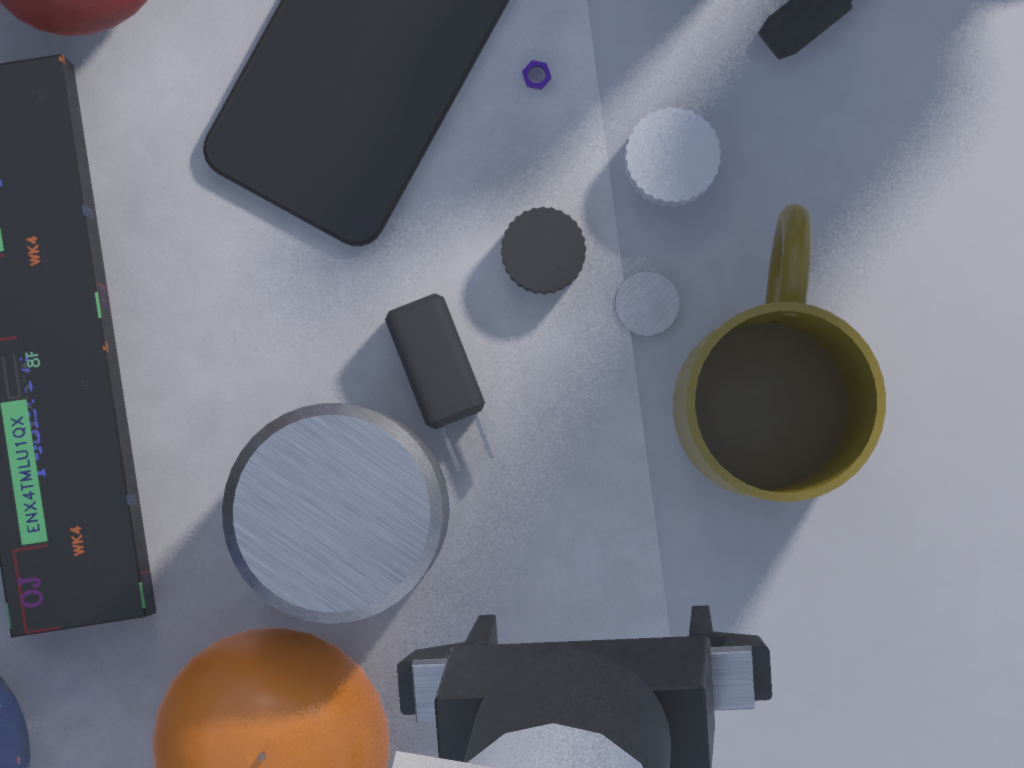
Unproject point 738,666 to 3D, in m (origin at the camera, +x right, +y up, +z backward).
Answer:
(0.066, -0.082, -1.055)

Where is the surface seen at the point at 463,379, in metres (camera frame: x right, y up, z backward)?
(-0.017, 0.002, -1.296)

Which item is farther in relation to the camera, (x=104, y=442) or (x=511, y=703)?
(x=104, y=442)

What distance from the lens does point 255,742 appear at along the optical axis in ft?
4.082

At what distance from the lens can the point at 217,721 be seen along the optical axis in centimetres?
124.8

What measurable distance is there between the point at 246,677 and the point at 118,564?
0.229 ft

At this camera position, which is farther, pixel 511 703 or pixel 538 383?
pixel 538 383

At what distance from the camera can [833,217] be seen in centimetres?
132.5

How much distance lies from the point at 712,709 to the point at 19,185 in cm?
37.4

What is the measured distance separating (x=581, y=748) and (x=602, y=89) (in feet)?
1.463

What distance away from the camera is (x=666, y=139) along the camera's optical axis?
130.0 centimetres

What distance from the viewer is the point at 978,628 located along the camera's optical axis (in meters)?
1.322

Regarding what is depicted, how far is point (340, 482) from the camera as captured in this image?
1.213 m

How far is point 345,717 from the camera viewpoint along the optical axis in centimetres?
125.5

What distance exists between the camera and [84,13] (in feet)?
4.191

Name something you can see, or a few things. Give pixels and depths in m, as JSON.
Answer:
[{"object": "cap", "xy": [543, 250], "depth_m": 1.303}, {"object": "coin", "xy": [647, 303], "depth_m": 1.322}]

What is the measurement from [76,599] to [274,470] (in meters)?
0.115

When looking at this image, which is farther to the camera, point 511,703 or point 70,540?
point 70,540
